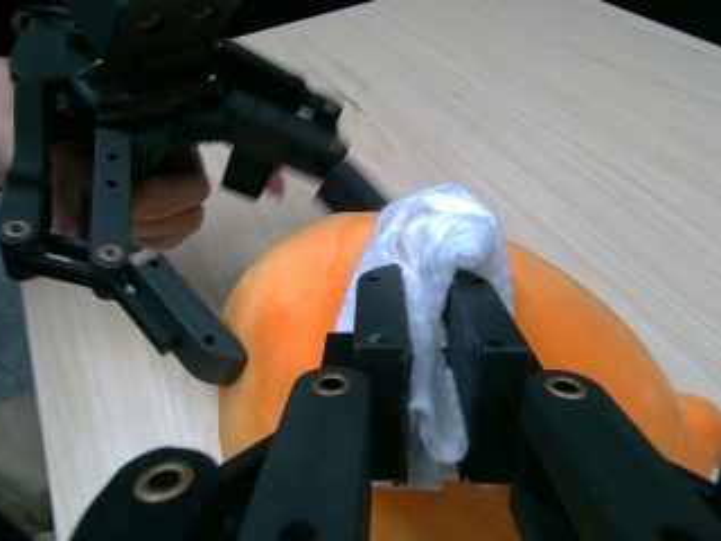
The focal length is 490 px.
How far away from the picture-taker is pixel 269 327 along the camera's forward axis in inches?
4.62

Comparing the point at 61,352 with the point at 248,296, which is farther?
the point at 61,352

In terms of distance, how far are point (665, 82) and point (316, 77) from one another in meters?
0.302

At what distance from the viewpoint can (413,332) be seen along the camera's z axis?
91 millimetres

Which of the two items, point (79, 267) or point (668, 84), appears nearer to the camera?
point (79, 267)

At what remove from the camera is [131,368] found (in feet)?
0.813

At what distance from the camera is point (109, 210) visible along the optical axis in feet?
0.476

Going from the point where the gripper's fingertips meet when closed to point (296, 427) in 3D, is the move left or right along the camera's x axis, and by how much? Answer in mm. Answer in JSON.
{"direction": "left", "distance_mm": 19}

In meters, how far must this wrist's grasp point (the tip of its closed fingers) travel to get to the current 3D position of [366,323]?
0.034

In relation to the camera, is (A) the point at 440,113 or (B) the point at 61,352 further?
(A) the point at 440,113

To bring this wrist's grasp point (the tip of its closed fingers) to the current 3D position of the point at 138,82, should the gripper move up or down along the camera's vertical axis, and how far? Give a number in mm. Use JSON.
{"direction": "up", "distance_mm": 70}

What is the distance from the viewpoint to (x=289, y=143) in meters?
0.185

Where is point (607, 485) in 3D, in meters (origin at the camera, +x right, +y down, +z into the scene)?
(0.025, 0.022, 0.050)

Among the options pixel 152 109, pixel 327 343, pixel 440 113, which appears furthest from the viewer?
pixel 440 113

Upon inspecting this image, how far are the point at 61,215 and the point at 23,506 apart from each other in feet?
0.715

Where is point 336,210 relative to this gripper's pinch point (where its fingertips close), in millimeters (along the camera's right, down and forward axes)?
(-21, -31, 91)

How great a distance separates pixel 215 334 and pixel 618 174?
0.303m

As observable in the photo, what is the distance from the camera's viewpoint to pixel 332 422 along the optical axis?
6.0 cm

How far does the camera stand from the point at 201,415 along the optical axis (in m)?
0.228

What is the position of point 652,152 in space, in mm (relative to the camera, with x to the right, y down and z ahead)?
(209, -85, 345)

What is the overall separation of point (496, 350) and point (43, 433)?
236 millimetres

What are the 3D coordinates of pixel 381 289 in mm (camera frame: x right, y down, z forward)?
(4, 4, 90)

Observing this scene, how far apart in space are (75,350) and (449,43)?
1.367 feet

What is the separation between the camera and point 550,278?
11.8 cm

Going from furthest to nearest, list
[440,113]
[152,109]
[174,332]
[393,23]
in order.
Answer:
[393,23], [440,113], [152,109], [174,332]

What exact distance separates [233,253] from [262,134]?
0.129 metres

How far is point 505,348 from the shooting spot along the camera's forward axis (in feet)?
0.235
